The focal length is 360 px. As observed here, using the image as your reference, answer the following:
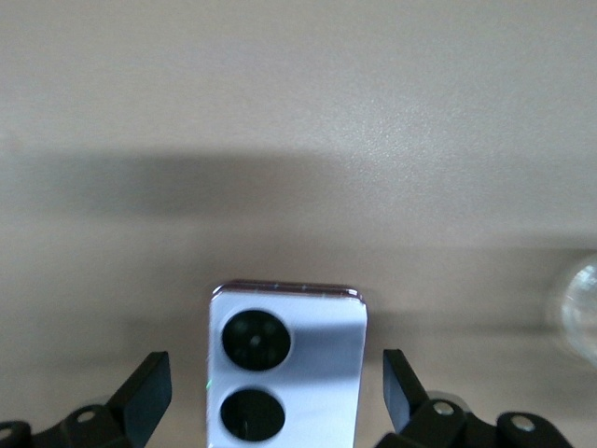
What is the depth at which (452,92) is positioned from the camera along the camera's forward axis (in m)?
0.16

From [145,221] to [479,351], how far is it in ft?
0.58

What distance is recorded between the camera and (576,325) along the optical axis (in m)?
0.17

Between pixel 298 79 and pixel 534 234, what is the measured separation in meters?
0.13

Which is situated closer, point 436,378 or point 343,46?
point 343,46

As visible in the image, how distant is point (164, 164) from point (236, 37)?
64 millimetres

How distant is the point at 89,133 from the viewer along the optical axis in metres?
0.16

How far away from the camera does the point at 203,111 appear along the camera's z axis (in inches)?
6.30

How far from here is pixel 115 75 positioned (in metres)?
0.16

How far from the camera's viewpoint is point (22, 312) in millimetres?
176

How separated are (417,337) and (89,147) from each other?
18.1 centimetres

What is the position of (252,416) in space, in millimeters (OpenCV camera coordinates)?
(-24, 95, 178)

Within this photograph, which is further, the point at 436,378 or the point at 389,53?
the point at 436,378

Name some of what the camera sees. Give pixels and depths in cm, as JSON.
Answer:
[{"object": "phone", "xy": [286, 359], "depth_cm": 17.3}]

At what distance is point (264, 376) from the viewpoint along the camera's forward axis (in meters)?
0.17

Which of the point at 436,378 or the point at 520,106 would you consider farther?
the point at 436,378

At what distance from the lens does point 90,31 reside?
0.503 ft

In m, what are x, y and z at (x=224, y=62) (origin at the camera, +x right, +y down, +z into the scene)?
(-0.033, -0.071, 0.156)
